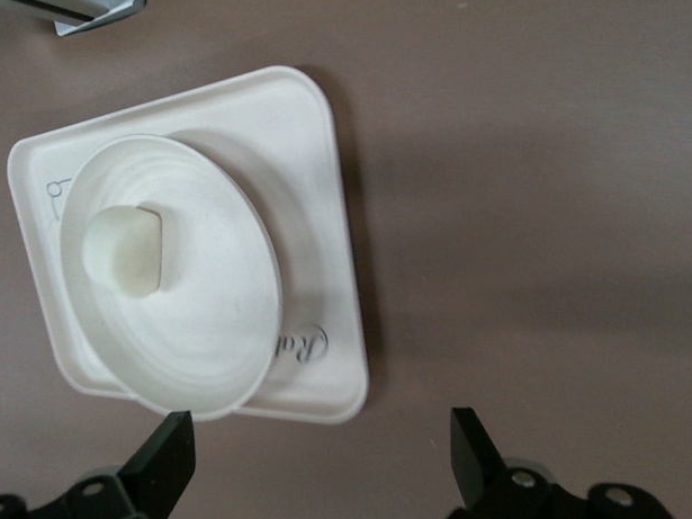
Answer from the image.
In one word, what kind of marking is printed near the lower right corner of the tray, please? Lettering
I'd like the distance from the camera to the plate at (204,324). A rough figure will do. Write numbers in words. thirteen inches
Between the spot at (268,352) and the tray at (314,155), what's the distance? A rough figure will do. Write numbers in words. five inches
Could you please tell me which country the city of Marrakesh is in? Marrakesh is in Morocco.
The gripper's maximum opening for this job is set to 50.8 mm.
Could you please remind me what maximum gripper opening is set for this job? 50.8 mm
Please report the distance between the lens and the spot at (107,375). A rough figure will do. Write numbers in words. fifteen inches
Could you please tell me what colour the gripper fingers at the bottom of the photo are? The gripper fingers are black.
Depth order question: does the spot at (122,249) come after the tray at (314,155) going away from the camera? yep
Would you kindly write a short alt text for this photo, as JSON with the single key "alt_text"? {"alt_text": "A pale rounded object on a round dish, resting on a rectangular tray on a brown surface, with gripper fingers at the bottom edge."}
